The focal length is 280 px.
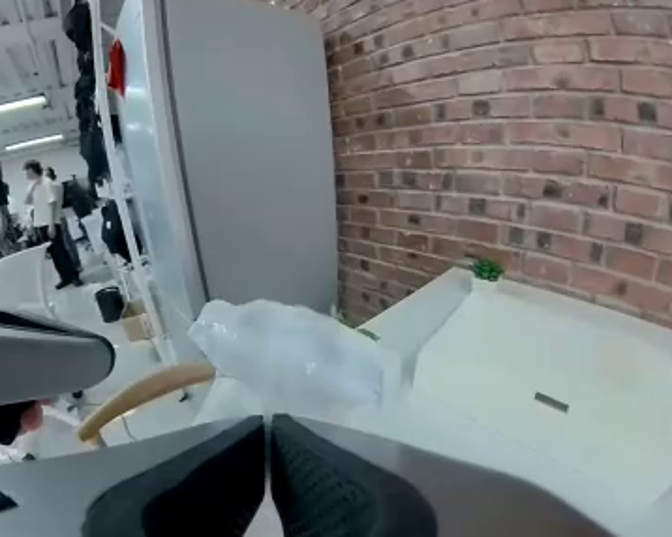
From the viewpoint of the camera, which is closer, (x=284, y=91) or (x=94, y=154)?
(x=284, y=91)

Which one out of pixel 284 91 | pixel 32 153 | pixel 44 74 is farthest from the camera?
pixel 32 153

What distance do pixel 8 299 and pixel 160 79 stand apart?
3.425 feet

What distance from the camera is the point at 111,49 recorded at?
52.3 cm

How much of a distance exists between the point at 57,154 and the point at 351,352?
19.900ft

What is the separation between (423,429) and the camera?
1.014 feet

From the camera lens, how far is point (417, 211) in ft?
2.769

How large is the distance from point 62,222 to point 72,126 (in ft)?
7.797

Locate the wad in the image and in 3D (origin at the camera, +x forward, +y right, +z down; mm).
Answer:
(284, 346), at (118, -21, 34)

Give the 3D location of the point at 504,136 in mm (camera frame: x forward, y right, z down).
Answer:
(626, 407, -307)

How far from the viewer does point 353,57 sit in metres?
0.811

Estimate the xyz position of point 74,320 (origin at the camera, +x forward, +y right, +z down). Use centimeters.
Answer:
(181.0, -227.8, 45.7)

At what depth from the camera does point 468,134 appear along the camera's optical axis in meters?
0.680

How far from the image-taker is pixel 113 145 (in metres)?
0.806

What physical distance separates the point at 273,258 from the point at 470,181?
572 mm

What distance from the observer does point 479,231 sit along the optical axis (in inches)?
28.98

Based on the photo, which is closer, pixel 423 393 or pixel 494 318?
pixel 423 393

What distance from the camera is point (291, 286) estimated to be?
2.928 ft
